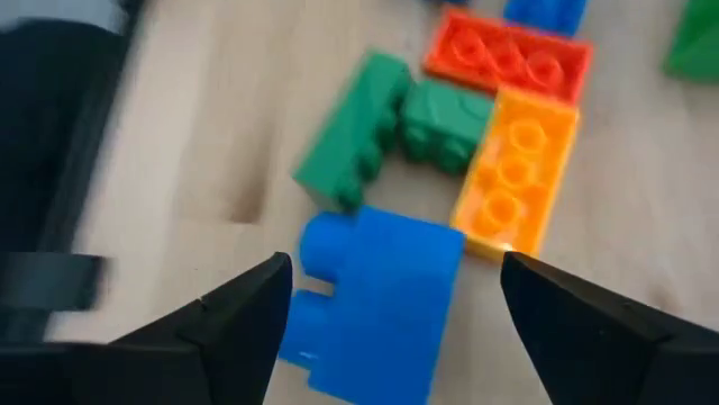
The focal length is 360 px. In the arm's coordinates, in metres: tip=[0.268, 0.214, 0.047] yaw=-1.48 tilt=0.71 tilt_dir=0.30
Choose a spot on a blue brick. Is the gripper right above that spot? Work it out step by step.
Blue brick: at (376, 297)
Going straight down, the gripper lands at: (400, 273)
Gap right in the image ~ -0.009 m
Gap up in the image ~ -0.008 m
Image right, in the arm's axes = (cos(yaw), sin(yaw)) = (cos(-1.48), sin(-1.48)) = (0.091, -0.996)
Image up, in the arm's axes = (-sin(yaw), cos(yaw)) = (0.996, 0.091)
Move = gap right * image right + gap up * image up = -0.009 * (0.091, -0.996) + (-0.008) * (0.996, 0.091) = (-0.009, 0.008) m
Target = tip + move = (0.268, 0.214) + (-0.009, 0.008) = (0.259, 0.222) m
Distance to move = sqrt((-0.009)**2 + 0.008**2) = 0.012 m
Lined up (within 0.02 m)? 0.012 < 0.02, so yes
